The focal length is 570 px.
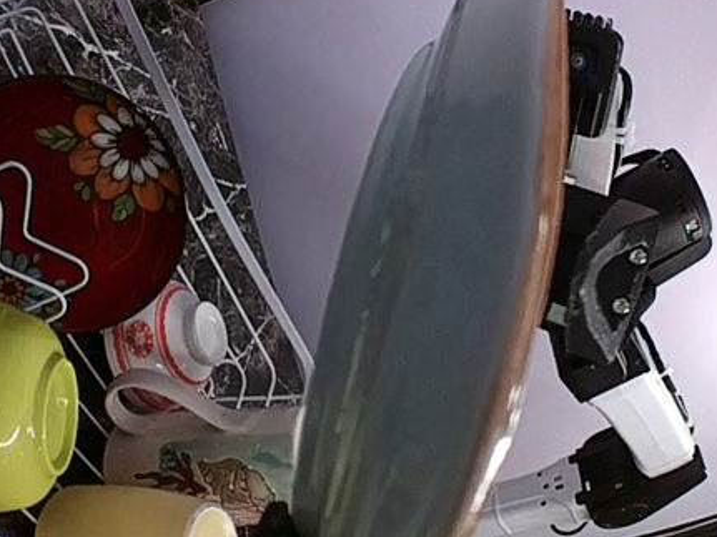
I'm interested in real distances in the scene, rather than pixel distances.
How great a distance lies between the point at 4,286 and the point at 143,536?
0.517ft

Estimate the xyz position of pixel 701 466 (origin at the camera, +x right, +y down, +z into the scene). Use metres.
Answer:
(0.319, 0.188, 0.447)

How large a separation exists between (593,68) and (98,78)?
432mm

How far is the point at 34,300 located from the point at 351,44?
0.605 metres

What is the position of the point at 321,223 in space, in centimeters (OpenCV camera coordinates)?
(-5.2, -6.4, 80.9)

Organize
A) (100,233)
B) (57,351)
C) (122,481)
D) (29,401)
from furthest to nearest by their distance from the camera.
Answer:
(122,481) → (100,233) → (57,351) → (29,401)

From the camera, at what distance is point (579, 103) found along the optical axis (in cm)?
24.3

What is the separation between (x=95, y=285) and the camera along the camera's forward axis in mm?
307

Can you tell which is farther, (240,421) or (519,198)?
(240,421)

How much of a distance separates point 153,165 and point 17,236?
0.089m

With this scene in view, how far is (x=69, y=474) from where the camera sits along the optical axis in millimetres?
336

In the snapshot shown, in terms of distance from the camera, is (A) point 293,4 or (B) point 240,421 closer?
(B) point 240,421

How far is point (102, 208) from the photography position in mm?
303

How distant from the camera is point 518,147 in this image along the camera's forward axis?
0.201 ft

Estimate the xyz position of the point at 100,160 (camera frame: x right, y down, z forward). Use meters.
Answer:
(-0.144, -0.059, 0.292)

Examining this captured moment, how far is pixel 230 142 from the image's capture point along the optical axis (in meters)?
0.727

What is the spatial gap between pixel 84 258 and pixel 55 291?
2.6cm

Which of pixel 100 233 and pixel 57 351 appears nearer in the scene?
pixel 57 351

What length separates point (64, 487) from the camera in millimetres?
325

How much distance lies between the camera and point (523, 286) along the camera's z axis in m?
0.057

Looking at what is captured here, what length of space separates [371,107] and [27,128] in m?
0.556

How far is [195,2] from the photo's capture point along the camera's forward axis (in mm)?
707

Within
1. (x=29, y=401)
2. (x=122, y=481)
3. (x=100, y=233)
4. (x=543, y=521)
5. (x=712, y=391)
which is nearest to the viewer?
(x=29, y=401)
